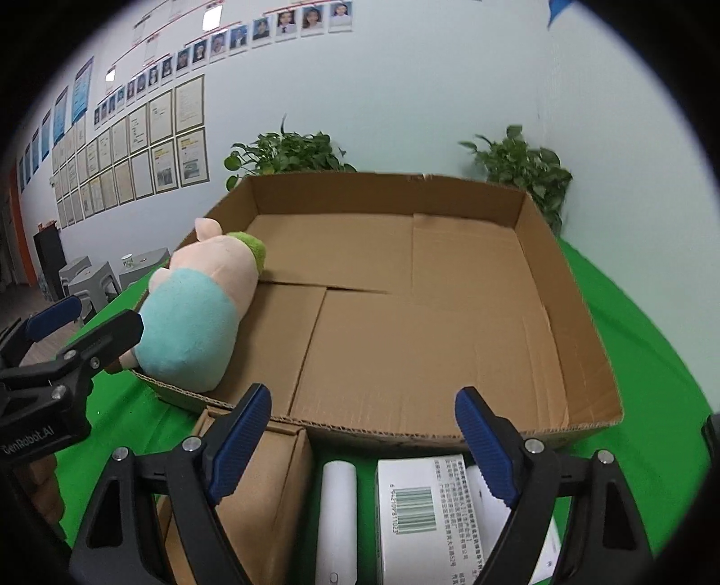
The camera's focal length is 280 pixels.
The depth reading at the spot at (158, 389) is 17.7 cm.
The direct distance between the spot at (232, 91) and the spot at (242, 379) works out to 143.7 cm.
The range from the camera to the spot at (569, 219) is 72.9 cm.
